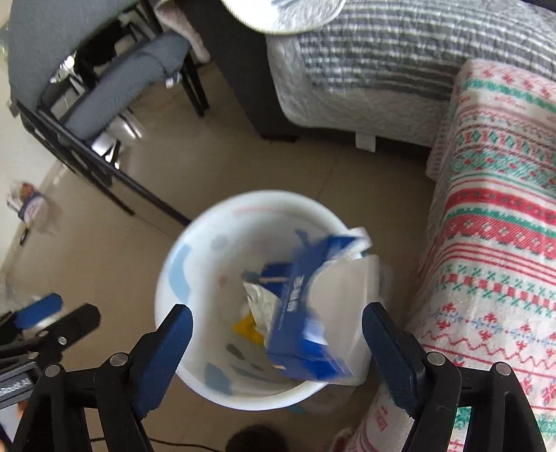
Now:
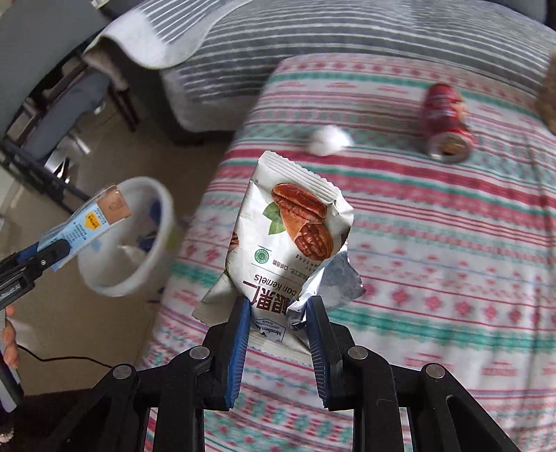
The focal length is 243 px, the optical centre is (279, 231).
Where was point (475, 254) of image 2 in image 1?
out of view
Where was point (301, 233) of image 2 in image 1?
out of view
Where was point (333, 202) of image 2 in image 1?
out of view
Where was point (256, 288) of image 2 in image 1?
out of view
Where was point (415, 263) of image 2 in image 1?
out of view
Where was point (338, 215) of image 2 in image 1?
out of view
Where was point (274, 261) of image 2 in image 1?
out of view
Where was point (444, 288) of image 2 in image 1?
out of view
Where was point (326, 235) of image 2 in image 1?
out of view
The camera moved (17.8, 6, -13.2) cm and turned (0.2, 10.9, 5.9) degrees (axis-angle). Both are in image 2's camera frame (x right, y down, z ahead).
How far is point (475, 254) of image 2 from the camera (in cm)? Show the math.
Match in image 1: out of view, so can't triangulate
Estimated depth ~ 16.4 cm
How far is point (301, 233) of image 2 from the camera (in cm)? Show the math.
Match in image 1: out of view, so can't triangulate
Estimated depth ~ 11.5 cm
